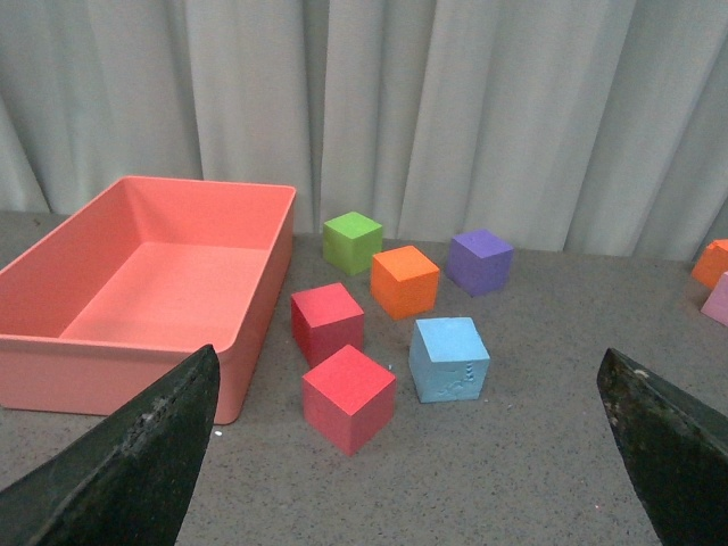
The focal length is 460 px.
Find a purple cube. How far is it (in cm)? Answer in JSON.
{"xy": [479, 261], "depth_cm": 58.1}
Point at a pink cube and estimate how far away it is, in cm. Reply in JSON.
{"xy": [349, 391], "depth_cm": 38.2}
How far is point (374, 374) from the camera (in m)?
0.400
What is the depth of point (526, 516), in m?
0.358
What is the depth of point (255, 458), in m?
0.386
